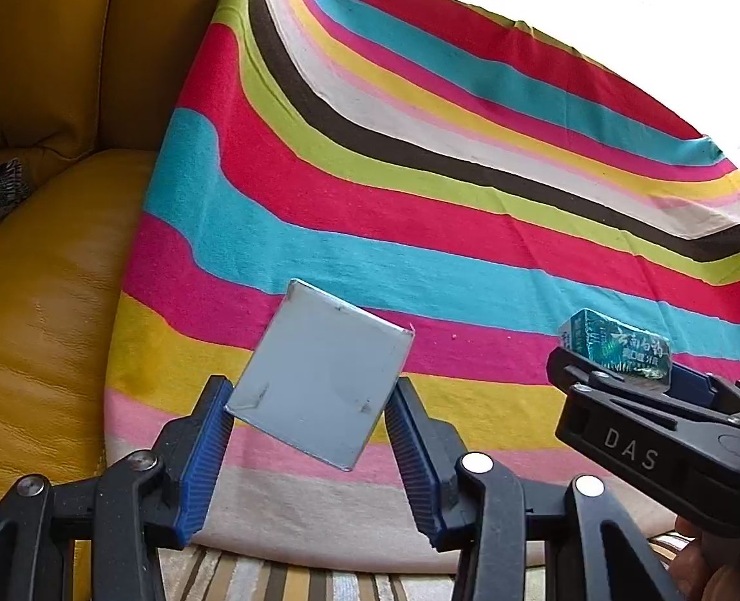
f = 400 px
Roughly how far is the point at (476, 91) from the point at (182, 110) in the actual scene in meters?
0.453

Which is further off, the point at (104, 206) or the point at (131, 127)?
point at (131, 127)

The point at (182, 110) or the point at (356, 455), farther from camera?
point at (182, 110)

